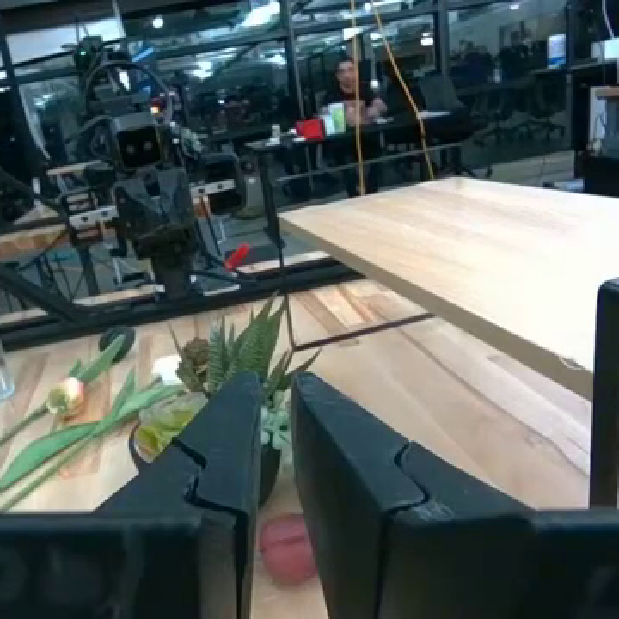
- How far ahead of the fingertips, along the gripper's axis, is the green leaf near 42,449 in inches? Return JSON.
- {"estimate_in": 12.3}
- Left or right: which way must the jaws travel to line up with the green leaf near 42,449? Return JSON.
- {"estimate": "left"}
